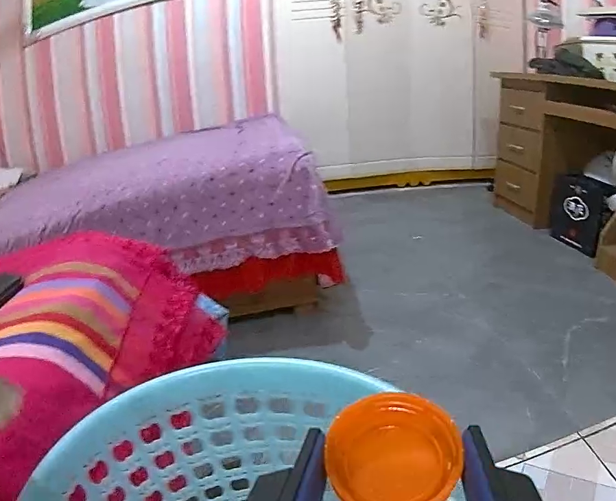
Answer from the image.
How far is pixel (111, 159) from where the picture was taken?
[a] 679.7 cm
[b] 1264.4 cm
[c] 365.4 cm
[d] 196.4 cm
[d]
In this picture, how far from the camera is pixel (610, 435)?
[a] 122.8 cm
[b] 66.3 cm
[b]
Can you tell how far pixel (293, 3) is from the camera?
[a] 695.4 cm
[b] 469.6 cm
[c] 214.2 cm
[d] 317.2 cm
[c]
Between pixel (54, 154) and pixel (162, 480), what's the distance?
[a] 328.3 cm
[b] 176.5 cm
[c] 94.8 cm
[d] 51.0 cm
[a]
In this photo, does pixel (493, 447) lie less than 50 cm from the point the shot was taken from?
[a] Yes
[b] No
[b]
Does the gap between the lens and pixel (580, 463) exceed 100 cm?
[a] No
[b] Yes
[a]
